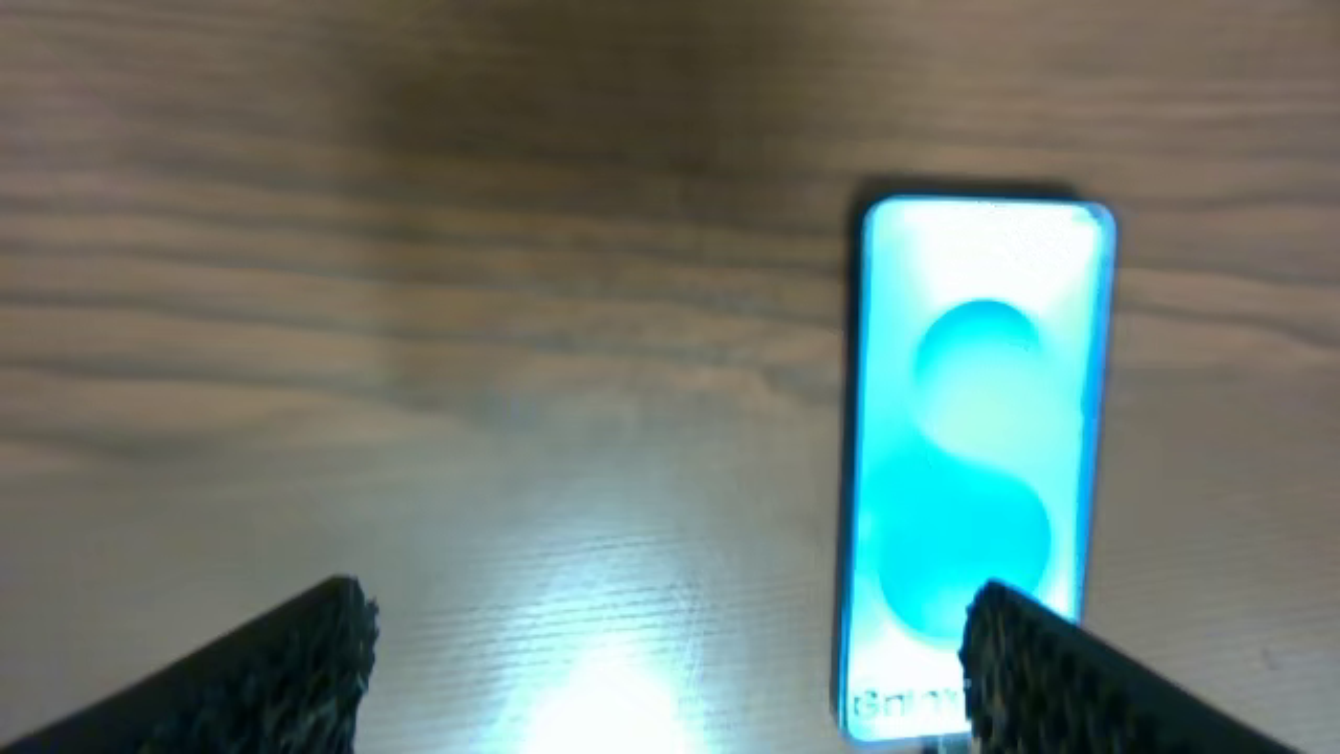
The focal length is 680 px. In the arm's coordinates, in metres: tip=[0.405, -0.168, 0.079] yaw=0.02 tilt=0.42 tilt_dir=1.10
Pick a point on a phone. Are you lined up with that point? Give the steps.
Phone: pixel (985, 258)
Going straight down, the gripper lands at: (602, 474)
Gap right in the picture ≈ 0.103 m
Gap up in the picture ≈ 0.059 m
Picture right, in the arm's axes = (cos(yaw), sin(yaw)) = (cos(0.02), sin(0.02)) = (1.000, 0.020)
Picture up, in the arm's axes = (-sin(yaw), cos(yaw)) = (-0.020, 1.000)
Move = gap right * picture right + gap up * picture up = 0.103 * (1.000, 0.020) + 0.059 * (-0.020, 1.000) = (0.102, 0.061) m
Target = tip + move = (0.405, -0.168) + (0.102, 0.061) = (0.507, -0.107) m
Length of the move = sqrt(0.102^2 + 0.061^2) = 0.119 m
Lined up (within 0.02 m)? 0.119 >= 0.02, so no
